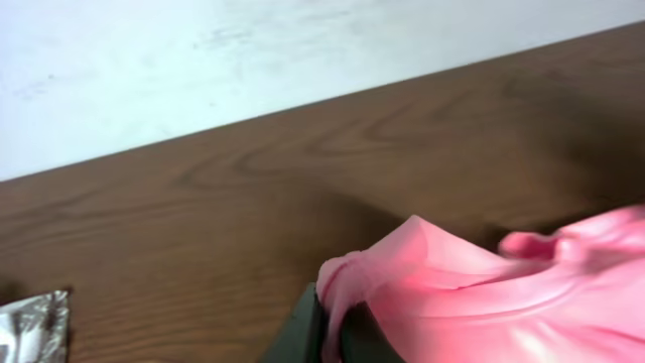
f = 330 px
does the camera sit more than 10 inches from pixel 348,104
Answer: yes
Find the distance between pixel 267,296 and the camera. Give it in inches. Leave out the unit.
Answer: 14.5
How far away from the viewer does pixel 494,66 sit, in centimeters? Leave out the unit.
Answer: 57.6
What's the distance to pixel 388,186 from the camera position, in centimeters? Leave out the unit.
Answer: 44.3
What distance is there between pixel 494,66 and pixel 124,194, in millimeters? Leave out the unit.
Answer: 643
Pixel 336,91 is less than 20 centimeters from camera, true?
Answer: no
